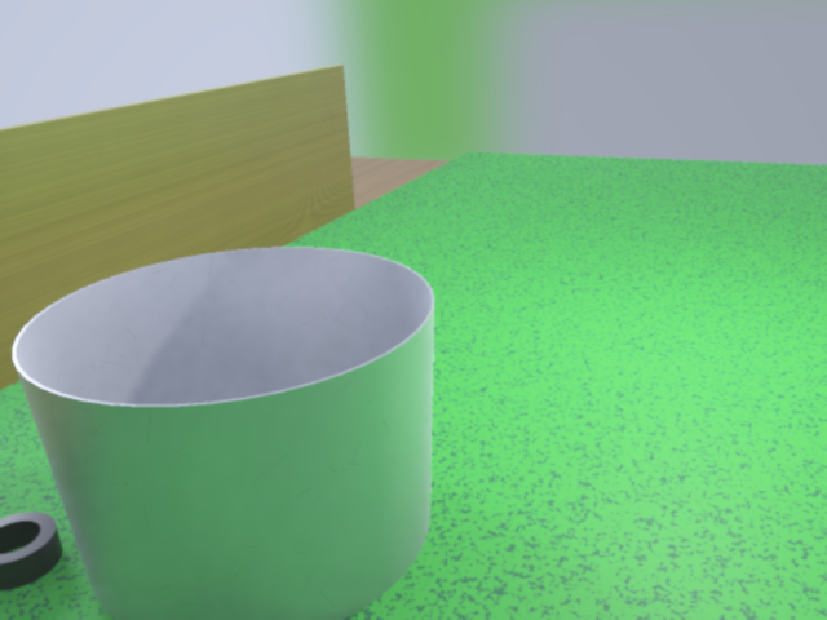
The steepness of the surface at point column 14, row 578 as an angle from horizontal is 90 degrees.
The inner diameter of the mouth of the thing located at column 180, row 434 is 22.8 cm.
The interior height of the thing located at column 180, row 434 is 14.2 cm.
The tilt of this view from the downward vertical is 68 degrees.
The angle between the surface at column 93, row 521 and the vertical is 3 degrees.
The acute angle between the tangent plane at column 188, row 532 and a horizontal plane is 87 degrees.
